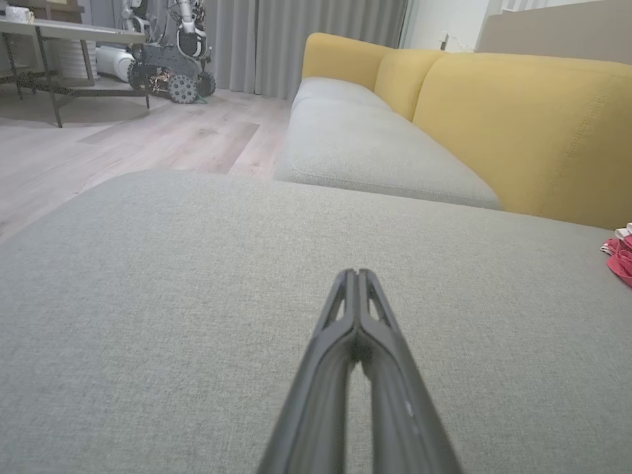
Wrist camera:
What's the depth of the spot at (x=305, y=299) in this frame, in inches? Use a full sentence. The camera sees the spot at (x=305, y=299) at a depth of 11.4 inches.
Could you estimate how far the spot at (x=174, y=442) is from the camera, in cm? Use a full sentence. Relative to the camera, the spot at (x=174, y=442) sits at a depth of 19.3 centimeters.
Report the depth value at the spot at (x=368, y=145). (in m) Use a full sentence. From the viewpoint of this photo, the spot at (x=368, y=145) is 0.859 meters away.
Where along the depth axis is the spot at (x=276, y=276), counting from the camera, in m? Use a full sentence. Relative to the camera, the spot at (x=276, y=276) sits at a depth of 0.314 meters.
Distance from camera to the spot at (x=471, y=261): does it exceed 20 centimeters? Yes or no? yes
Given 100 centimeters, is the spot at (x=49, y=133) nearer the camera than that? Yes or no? no
